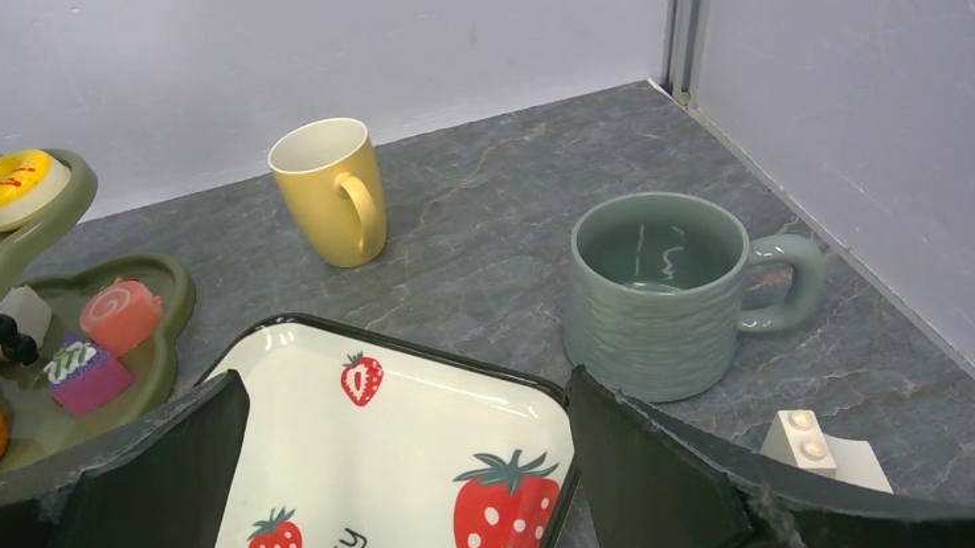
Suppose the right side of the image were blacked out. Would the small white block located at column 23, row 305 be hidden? no
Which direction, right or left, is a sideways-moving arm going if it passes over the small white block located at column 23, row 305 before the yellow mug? right
